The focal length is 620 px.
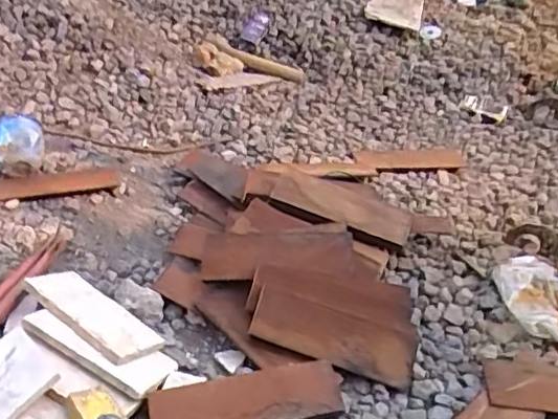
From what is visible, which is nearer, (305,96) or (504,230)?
(504,230)

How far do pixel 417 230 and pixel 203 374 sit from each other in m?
0.474

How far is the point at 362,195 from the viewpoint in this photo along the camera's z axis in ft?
3.564

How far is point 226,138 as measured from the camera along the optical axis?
1.445 m

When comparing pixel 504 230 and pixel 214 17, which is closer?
pixel 504 230

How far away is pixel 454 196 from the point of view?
48.96 inches

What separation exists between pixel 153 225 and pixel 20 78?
2.051ft

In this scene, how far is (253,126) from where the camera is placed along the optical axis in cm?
146.8

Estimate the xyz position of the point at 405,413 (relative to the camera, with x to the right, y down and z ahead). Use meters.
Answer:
(0.178, 0.286, 0.875)

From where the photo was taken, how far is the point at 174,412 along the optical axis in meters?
0.799

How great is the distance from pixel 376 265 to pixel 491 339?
0.214 metres

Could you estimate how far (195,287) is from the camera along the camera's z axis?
999 mm

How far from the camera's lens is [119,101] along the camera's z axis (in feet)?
4.972

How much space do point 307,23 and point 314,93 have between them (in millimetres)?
412

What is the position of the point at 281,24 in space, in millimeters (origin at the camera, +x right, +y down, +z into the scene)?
(6, -565, 1903)

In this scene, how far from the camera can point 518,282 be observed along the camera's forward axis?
1.043 m

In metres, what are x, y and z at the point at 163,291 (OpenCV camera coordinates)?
(-0.184, 0.131, 0.993)

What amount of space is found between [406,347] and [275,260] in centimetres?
23.5

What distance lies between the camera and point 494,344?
98.1cm

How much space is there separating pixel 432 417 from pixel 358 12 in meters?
1.497

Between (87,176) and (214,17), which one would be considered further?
(214,17)

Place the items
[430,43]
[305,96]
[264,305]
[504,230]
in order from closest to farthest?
[264,305]
[504,230]
[305,96]
[430,43]

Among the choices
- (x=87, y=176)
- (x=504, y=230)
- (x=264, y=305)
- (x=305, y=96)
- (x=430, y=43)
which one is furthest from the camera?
(x=430, y=43)
